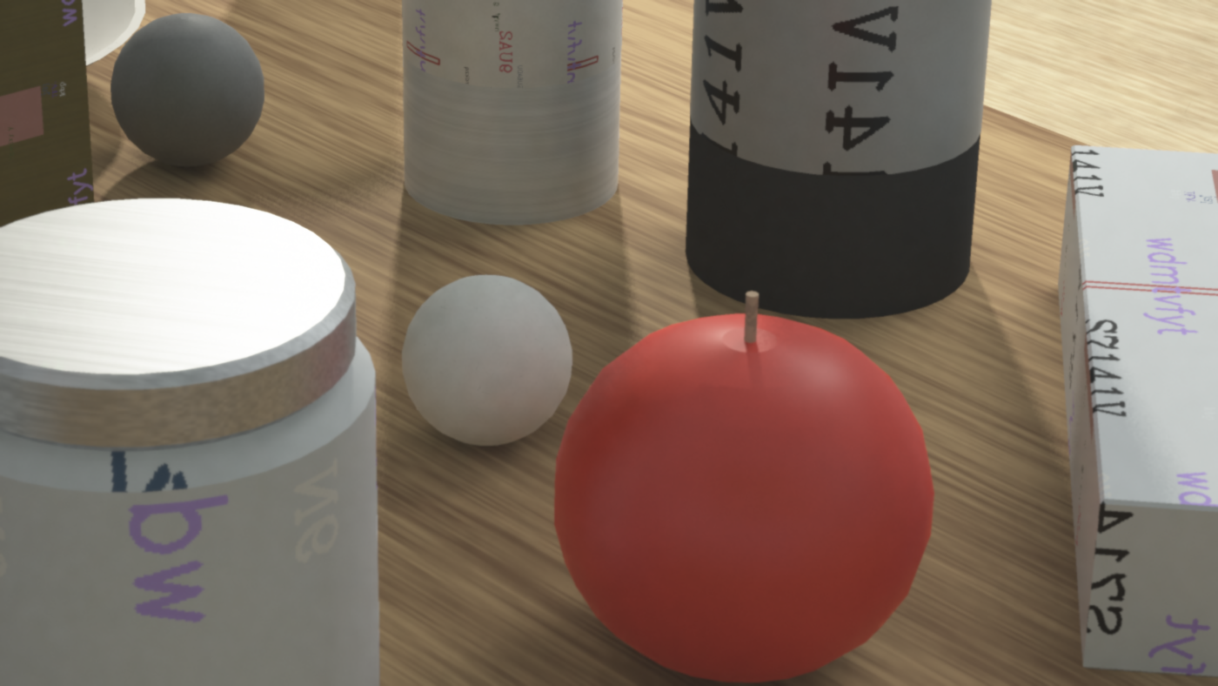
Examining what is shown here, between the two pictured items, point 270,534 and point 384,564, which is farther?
point 384,564

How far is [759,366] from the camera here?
60.4cm

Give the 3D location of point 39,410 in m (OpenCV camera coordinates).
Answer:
(-0.097, 0.011, 0.521)

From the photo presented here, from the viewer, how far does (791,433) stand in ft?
1.95

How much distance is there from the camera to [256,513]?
532mm

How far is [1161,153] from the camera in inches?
30.79

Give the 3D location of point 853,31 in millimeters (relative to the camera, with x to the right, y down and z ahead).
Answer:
(60, -76, 749)

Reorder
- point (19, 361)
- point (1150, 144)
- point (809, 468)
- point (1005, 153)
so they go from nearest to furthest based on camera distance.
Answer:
point (19, 361) < point (809, 468) < point (1005, 153) < point (1150, 144)

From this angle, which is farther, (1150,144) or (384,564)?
(1150,144)

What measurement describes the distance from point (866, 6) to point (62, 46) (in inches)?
7.74

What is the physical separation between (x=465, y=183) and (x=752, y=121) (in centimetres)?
9.7

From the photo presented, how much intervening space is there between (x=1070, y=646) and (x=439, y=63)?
0.861 feet

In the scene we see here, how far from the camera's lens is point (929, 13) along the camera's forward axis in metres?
0.75

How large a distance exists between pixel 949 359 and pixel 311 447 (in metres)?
0.27

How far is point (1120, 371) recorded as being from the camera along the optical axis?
67.2 cm

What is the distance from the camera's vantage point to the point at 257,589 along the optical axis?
0.54m

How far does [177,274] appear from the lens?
553 mm
